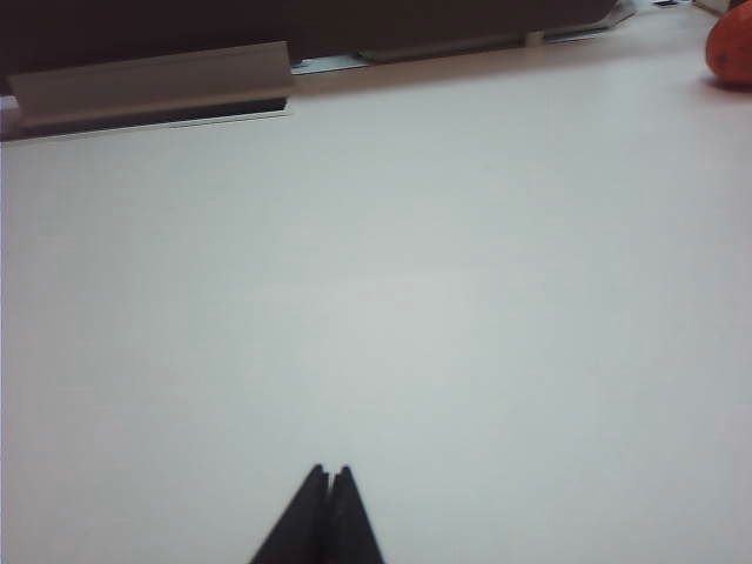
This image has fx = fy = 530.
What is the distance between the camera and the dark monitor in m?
0.704 meters
